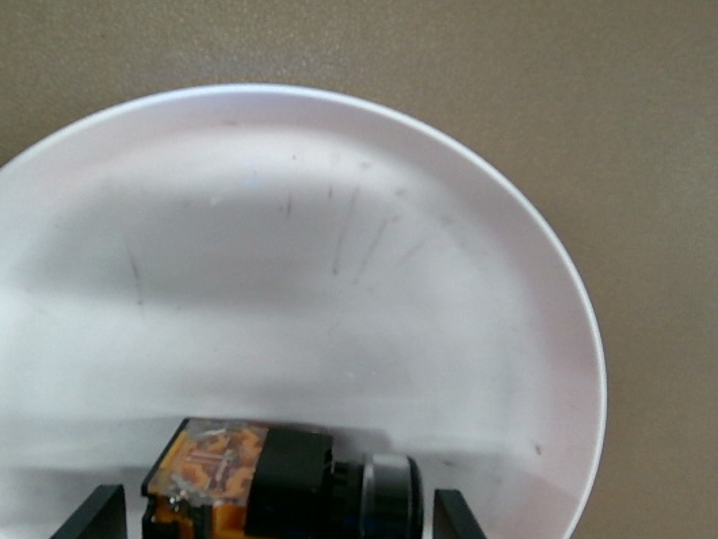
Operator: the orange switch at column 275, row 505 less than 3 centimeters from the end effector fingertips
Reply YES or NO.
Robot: NO
